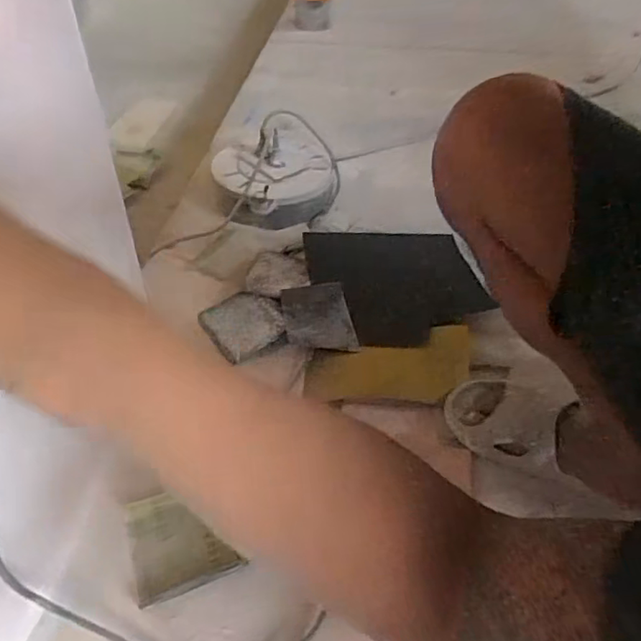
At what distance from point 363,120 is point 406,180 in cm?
28.1

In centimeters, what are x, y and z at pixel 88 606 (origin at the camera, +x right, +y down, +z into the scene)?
(-22.3, 27.4, 55.1)

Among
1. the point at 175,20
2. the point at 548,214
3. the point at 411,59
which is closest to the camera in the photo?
the point at 548,214

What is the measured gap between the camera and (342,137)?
1.289m

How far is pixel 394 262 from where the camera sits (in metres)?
0.920

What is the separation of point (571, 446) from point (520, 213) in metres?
0.301

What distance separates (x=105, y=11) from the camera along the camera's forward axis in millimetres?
1901

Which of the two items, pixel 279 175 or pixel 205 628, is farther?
pixel 279 175

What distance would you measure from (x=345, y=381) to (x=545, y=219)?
37.3 centimetres

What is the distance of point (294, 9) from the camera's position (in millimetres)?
1728

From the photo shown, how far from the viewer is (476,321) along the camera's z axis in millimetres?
829

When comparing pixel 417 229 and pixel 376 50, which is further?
pixel 376 50

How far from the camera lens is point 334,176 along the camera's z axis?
1.049m

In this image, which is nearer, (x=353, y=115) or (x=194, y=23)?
(x=353, y=115)

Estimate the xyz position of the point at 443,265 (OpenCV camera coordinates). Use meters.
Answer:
(0.195, -0.087, 0.915)

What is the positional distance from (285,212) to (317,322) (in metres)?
0.268

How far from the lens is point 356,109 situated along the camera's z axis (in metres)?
1.387

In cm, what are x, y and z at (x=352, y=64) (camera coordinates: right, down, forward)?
(8.7, -69.3, 155.8)

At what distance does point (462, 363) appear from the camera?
0.782 m

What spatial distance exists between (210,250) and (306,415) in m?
0.729

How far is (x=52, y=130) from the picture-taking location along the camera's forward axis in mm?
505

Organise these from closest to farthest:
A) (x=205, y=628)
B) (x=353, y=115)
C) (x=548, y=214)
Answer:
(x=548, y=214), (x=205, y=628), (x=353, y=115)

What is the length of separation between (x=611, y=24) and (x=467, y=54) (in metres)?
0.456
